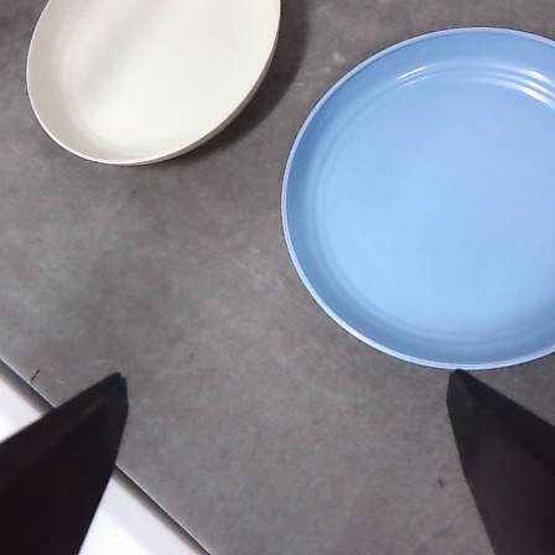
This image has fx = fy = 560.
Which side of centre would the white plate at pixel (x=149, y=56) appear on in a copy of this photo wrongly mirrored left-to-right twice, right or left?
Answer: Left
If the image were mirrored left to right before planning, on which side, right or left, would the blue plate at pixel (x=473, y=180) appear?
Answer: Left
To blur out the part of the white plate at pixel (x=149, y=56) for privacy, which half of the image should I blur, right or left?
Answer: Left
